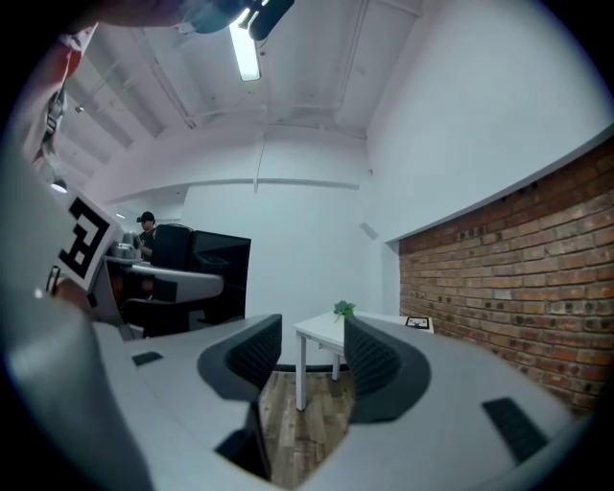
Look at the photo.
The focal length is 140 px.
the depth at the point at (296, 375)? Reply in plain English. Seen from the camera, the point at (296, 375) lies at a depth of 2.7 feet.
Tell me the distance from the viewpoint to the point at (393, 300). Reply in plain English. The camera's distance to the point at (393, 300) comes out to 4.3 feet.
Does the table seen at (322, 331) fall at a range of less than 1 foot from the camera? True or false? false
